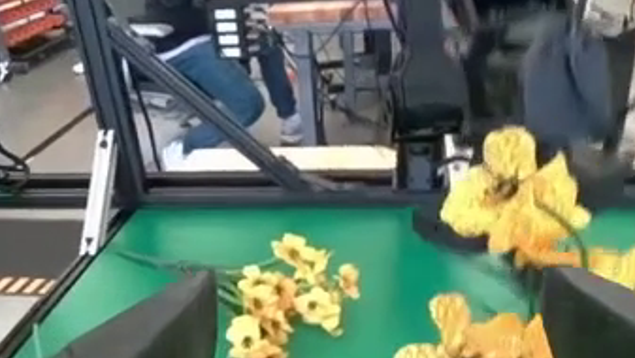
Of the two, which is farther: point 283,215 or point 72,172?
point 72,172

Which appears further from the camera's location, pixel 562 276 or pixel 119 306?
pixel 119 306

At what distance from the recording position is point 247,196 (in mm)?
761

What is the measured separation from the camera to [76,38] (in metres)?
0.703

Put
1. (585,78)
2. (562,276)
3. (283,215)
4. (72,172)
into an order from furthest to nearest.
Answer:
(72,172), (283,215), (585,78), (562,276)

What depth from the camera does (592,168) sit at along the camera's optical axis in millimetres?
409

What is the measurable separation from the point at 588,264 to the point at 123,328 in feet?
0.463

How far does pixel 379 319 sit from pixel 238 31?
1.787 metres

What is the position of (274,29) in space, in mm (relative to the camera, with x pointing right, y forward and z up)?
(-146, 2071, 504)

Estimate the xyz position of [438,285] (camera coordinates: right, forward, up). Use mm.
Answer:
(115, 582, -102)

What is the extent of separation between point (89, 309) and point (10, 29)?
4828 millimetres

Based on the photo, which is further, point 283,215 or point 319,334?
point 283,215

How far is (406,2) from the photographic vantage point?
0.632 m

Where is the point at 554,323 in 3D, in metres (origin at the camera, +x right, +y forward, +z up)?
(0.039, 0.100, -0.024)

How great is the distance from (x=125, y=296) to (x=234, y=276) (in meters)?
0.113

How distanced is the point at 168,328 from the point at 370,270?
0.545 metres

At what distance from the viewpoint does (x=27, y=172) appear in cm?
87.3

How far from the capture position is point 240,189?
777 mm

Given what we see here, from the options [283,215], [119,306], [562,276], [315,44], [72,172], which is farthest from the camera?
[315,44]

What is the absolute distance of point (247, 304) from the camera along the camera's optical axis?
51.9 centimetres

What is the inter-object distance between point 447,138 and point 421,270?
0.189 metres

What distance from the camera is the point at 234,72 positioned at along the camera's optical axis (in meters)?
2.243

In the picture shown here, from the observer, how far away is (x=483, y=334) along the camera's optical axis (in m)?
0.161
